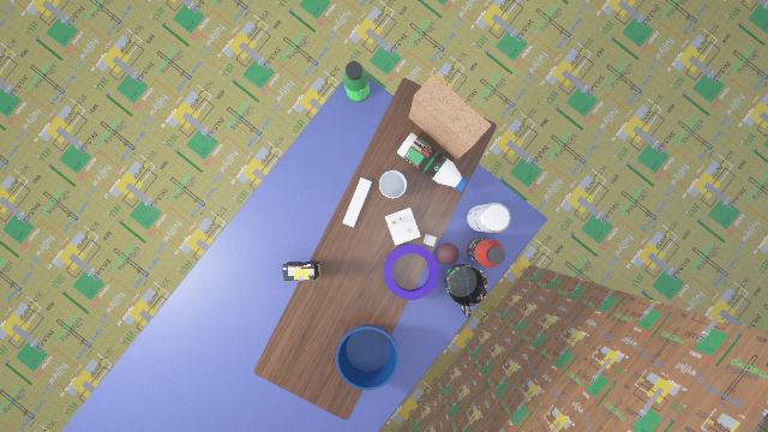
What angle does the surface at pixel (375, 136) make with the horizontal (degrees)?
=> 3°
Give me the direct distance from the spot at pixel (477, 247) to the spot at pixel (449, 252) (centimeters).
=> 7 cm
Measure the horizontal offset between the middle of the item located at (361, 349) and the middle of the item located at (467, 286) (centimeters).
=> 23 cm
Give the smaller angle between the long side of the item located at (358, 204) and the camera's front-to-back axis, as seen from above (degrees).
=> 23°
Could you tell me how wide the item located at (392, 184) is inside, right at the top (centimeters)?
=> 5 cm
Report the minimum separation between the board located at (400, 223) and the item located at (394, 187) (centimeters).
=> 3 cm
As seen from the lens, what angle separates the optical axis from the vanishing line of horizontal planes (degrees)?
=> 89°
